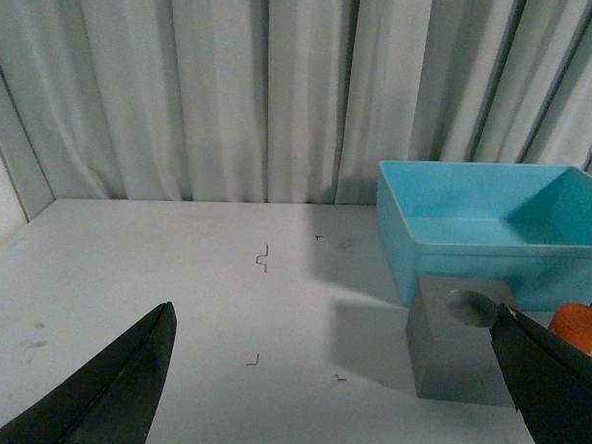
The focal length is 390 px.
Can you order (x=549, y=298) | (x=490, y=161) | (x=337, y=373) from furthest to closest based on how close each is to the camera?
(x=490, y=161), (x=549, y=298), (x=337, y=373)

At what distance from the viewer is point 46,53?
0.54m

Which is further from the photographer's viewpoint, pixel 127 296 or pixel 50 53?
pixel 50 53

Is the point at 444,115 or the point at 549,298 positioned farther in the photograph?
the point at 444,115

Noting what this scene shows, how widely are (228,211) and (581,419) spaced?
0.62 metres

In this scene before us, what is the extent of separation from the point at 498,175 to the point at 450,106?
134 mm

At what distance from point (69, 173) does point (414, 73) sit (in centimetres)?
57.8

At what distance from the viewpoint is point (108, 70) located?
1.807 feet

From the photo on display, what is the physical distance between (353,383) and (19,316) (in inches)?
15.50

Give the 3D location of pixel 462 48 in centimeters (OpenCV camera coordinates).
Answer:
(24.2, -25.3, 56.6)

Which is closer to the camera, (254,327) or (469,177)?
(254,327)

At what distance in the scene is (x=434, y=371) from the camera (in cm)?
34.8

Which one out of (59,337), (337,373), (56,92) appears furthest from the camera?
(56,92)

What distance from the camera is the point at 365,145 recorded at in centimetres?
62.4

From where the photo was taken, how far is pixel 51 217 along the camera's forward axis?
0.64m

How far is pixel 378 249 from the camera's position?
580 mm

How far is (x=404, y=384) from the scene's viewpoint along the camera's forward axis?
38.3 cm

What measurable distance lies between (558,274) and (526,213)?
0.24 metres

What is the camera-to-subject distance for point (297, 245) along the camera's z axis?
0.59 meters

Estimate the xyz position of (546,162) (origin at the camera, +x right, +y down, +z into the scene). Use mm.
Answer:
(417, -99, 646)

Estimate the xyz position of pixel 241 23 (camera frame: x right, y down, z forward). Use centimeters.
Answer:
(-7.5, -27.4, 53.4)

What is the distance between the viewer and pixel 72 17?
1.734 ft

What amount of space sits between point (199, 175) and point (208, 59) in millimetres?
192
